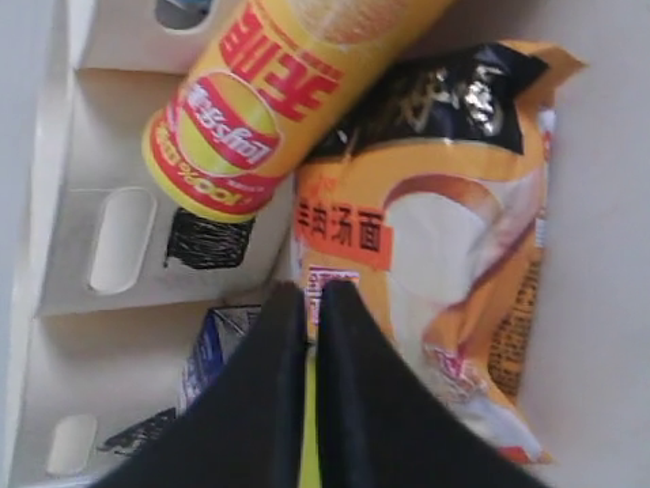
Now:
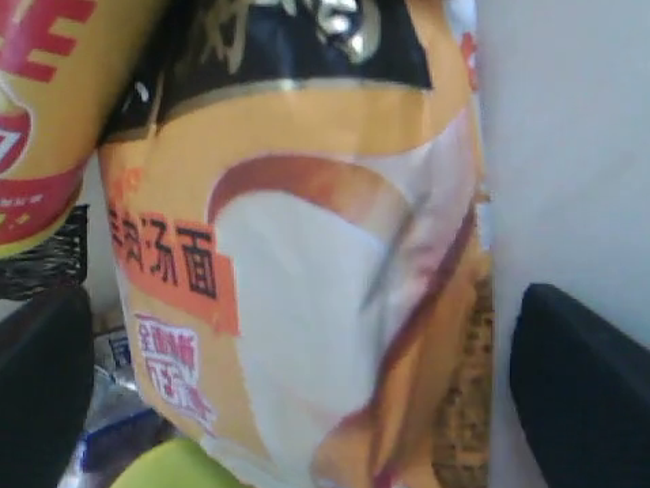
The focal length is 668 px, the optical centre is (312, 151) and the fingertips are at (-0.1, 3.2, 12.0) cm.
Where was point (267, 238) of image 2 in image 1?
[420, 212]
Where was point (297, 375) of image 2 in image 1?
[425, 286]
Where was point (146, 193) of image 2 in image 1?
[339, 192]
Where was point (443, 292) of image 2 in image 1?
[511, 259]
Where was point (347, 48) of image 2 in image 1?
[483, 128]
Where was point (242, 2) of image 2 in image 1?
[429, 98]
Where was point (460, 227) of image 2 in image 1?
[526, 227]
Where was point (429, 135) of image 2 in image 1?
[517, 177]
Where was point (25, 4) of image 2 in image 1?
[304, 81]
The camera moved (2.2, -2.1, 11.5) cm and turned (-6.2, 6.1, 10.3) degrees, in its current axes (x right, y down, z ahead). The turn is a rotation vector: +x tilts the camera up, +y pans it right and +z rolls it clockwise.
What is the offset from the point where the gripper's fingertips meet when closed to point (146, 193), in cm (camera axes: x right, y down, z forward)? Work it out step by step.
Match in image 1: (339, 192)
Lens distortion: small
Corrected for the turn = (339, 192) rotated by (6.2, -6.1, -10.3) degrees = (269, 121)
Parallax in x = 269 - 146 = 123 px
Pixels from centre = 269 - 312 = -43 px
Depth = (focal length * move right - pixels from centre * move ahead) / parallax = (668 * 2.2 - (-43) * 11.5) / 123 = (1469.6 - (-494.5)) / 123 = 1964.1 / 123 = 16.0 cm
Right of the camera = (x - centre x) * depth / focal length = (146 - 312) * 16.0 / 668 = -4.0 cm
Down from the camera = (y - centre y) * depth / focal length = (193 - 151) * 16.0 / 668 = 1.0 cm
From the fingertips = (right, down, depth) - fingertips = (-4.0, 1.0, 16.0) - (-0.1, 3.2, 12.0) = (-3.9, -2.2, 4.0) cm
Between the fingers? no
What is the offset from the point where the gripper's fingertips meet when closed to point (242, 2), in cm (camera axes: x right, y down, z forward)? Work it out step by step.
Match in image 1: (429, 98)
Lens distortion: small
Corrected for the turn = (429, 98) rotated by (6.2, -6.1, -10.3) degrees = (341, 12)
Parallax in x = 341 - 242 = 99 px
Pixels from centre = 341 - 312 = 29 px
Depth = (focal length * move right - pixels from centre * move ahead) / parallax = (668 * 2.2 - 29 * 11.5) / 99 = (1469.6 - 333.5) / 99 = 1136.1 / 99 = 11.5 cm
Right of the camera = (x - centre x) * depth / focal length = (242 - 312) * 11.5 / 668 = -1.2 cm
Down from the camera = (y - centre y) * depth / focal length = (2 - 151) * 11.5 / 668 = -2.6 cm
From the fingertips = (right, down, depth) - fingertips = (-1.2, -2.6, 11.5) - (-0.1, 3.2, 12.0) = (-1.1, -5.8, -0.5) cm
Between the fingers? no
